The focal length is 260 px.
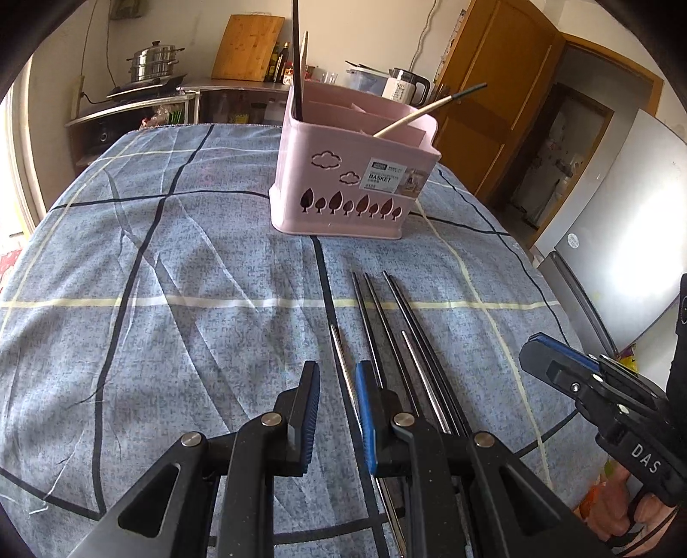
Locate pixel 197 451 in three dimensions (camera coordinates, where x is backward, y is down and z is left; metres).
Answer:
(-0.060, 0.044, 0.042)

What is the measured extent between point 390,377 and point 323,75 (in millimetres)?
1612

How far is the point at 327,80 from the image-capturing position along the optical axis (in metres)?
1.10

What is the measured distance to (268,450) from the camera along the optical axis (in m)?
0.07

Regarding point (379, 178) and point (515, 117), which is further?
point (515, 117)

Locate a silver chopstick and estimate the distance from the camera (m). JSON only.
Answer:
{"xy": [343, 365], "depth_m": 0.173}

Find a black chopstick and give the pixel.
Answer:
(296, 64)

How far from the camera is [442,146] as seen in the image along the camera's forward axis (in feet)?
4.20

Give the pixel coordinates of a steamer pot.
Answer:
(155, 59)

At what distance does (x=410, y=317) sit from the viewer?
8.54 inches

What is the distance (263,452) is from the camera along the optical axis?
64 mm

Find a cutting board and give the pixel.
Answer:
(249, 43)

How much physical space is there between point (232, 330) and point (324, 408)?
0.08m

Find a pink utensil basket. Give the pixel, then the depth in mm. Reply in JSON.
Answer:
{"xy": [356, 189], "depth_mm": 230}

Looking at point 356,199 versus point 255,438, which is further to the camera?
point 356,199

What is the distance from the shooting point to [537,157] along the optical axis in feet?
7.33

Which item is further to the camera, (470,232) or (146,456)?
(470,232)

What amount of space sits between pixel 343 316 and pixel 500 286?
0.22 meters

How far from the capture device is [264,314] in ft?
0.59

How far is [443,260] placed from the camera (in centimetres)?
28.3

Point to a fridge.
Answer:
(622, 257)

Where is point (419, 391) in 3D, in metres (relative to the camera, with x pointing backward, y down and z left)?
(-0.176, 0.065, -0.057)

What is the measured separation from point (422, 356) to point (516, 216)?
12.185 feet
